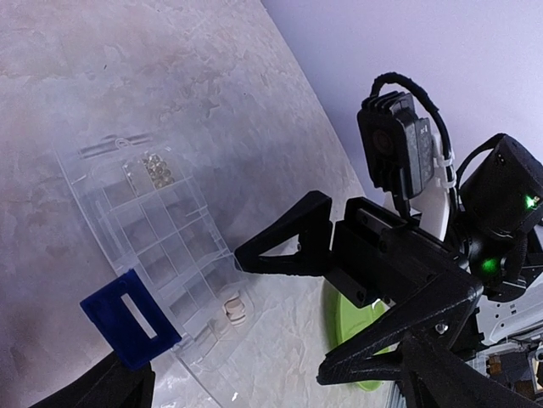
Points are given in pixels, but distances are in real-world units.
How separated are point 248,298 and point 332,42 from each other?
0.54 metres

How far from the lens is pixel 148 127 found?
190mm

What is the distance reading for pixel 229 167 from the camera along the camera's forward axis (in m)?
0.25

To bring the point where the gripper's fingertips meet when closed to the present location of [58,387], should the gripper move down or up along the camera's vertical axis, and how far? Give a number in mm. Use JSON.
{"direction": "down", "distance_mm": 30}

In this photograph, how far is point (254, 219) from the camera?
0.25 m

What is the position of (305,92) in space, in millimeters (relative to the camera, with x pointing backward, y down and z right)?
(-479, -188, 56)

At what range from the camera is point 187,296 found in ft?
0.56

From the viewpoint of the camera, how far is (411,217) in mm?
174

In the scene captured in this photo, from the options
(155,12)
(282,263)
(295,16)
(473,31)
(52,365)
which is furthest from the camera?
(295,16)

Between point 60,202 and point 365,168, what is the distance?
1.900 ft

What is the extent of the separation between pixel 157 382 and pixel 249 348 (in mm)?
77

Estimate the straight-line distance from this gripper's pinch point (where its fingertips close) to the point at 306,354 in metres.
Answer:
0.17

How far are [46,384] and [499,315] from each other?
0.55 metres

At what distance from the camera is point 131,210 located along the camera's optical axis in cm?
16.1

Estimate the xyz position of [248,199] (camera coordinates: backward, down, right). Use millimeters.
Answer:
(-254, -4, -21)

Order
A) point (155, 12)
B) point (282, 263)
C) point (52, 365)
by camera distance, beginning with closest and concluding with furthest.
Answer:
point (52, 365), point (282, 263), point (155, 12)

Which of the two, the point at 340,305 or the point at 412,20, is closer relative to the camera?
the point at 340,305

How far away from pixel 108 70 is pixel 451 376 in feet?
0.79

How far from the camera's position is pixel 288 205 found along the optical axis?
304 millimetres

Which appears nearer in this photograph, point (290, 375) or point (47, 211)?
point (47, 211)

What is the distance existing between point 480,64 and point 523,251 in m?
0.44

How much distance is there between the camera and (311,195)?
0.21 meters

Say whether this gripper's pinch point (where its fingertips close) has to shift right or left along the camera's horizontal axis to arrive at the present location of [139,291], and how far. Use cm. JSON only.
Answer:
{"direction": "left", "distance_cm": 3.8}

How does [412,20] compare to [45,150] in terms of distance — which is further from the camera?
[412,20]

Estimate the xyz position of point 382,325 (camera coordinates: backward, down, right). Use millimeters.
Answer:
(-118, 52, 48)

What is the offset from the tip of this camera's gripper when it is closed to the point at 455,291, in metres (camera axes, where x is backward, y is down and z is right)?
(-0.026, -0.010, 0.086)

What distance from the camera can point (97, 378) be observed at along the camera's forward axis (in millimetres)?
63
